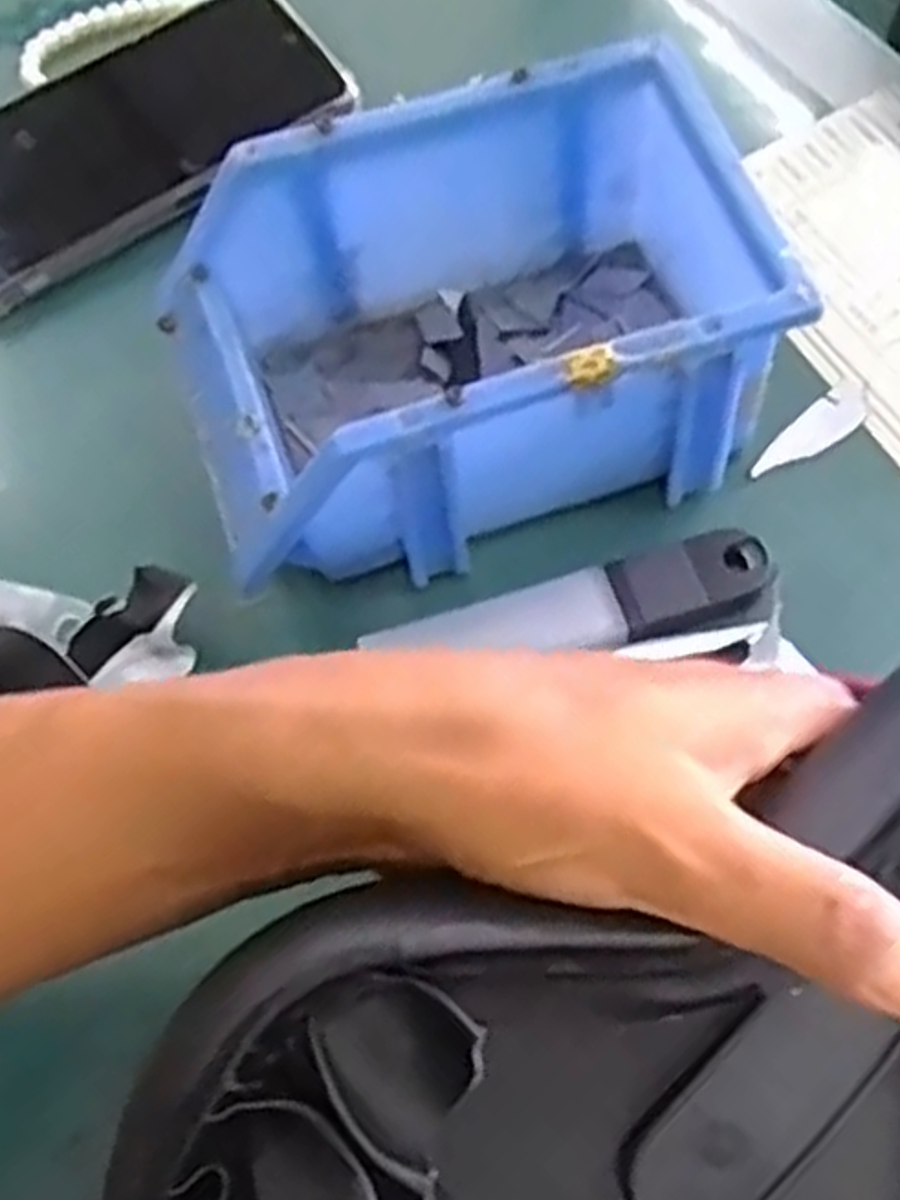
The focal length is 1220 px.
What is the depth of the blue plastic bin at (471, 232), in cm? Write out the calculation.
Edge pixels: (191, 408), (780, 231)
Real size ≈ 19.2 cm
Apparent size = sqrt((780 - 191)^2 + (408 - 231)^2) = 615 px
Distance from the camera = focal length * real size / apparent size = 1220 * 19.2 / 615 = 38.1 cm
